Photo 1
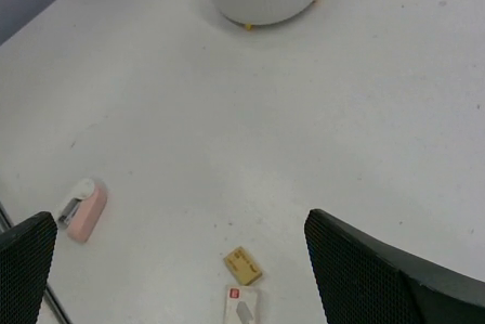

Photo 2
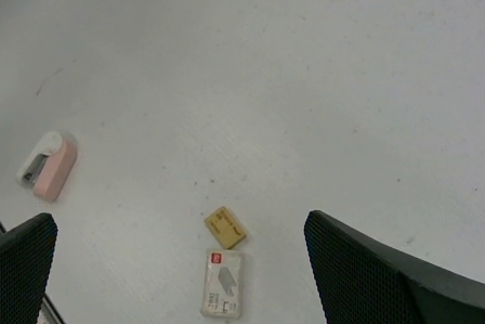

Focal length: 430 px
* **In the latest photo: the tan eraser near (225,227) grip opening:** 25 mm.
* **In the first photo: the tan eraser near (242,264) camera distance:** 400 mm.
